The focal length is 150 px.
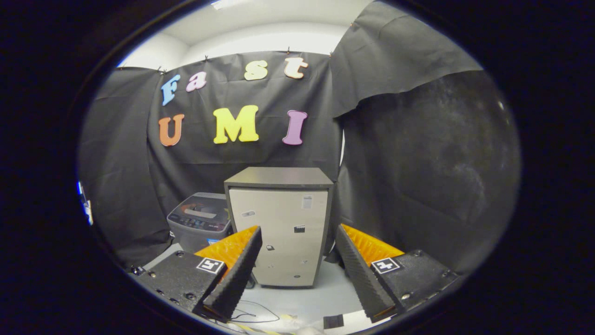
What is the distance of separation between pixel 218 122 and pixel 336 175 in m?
1.028

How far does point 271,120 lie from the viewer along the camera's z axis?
1.043 metres

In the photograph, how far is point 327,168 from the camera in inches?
44.49

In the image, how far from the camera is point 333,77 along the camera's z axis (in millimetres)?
957

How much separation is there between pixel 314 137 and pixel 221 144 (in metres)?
0.714

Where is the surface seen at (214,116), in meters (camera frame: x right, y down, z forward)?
(-0.689, -0.476, 0.958)

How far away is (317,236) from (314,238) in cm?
2.0

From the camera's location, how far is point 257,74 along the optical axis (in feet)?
3.104

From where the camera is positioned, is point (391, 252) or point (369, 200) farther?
point (369, 200)

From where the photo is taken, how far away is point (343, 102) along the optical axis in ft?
2.803

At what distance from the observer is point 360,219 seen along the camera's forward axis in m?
0.900

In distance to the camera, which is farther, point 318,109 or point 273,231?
point 318,109

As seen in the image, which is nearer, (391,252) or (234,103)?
(391,252)

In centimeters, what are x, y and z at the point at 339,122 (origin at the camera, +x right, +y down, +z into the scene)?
(28.0, -40.3, 105.3)

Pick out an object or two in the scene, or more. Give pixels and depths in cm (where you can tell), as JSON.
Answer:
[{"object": "black cable", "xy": [263, 321]}, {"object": "grey washing machine", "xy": [201, 218], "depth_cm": 58.0}, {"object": "cabinet", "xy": [279, 223], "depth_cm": 54.5}]

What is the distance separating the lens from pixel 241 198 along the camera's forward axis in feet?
1.654

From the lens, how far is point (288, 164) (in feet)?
3.754

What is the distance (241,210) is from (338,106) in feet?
3.045
